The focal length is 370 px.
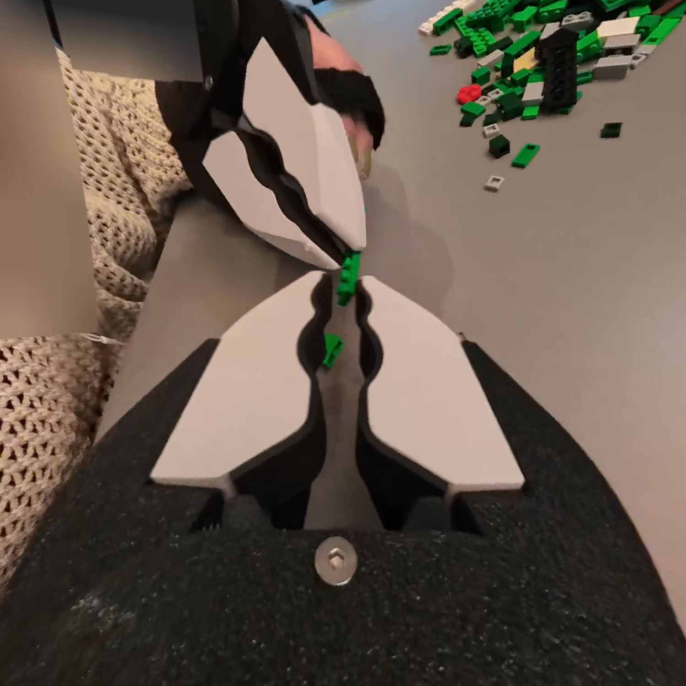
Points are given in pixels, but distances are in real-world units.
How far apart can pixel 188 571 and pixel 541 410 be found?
69mm

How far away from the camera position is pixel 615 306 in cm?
15.4

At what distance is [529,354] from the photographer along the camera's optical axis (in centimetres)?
16.0

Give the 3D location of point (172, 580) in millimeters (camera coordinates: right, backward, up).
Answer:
(-22, -50, -30)

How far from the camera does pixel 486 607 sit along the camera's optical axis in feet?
0.161

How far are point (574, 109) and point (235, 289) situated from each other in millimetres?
236

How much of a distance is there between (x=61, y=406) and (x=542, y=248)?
285mm

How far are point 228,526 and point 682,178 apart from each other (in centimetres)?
22.7

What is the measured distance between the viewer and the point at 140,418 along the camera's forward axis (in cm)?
7.5

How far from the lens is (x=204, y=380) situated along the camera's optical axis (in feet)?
0.273

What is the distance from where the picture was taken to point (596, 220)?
17.2 centimetres

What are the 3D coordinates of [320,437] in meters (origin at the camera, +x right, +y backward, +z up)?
(-0.005, -0.082, -0.020)

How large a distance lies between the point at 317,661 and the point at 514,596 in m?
0.025

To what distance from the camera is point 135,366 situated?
25.6 centimetres

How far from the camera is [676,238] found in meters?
0.155

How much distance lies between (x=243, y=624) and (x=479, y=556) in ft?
0.102

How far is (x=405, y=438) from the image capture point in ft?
0.238

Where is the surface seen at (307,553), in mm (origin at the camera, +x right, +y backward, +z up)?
(-5, -53, -28)
